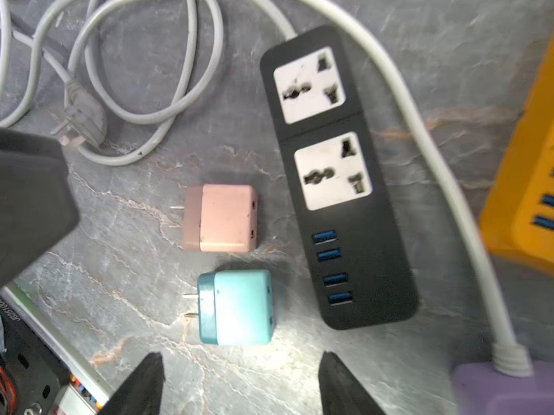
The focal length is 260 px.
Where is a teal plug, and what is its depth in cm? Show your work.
Location: (234, 293)
Edge pixels: (198, 309), (272, 306)
Apparent span = √((272 - 198)² + (309 - 306)²) = 74 px
Actual span ≈ 4.6 cm
Distance from the camera = focal length × actual span / apparent span = 260 × 4.6 / 74 = 16.2 cm
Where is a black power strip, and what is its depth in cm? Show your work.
Location: (361, 277)
Edge pixels: (293, 39), (375, 324)
Apparent span = √((375 - 293)² + (324 - 39)²) = 297 px
Actual span ≈ 15.7 cm
Distance from the camera = focal length × actual span / apparent span = 260 × 15.7 / 297 = 13.7 cm
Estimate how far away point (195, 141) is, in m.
0.206
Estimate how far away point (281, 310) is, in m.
0.177
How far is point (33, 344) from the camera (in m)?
0.230
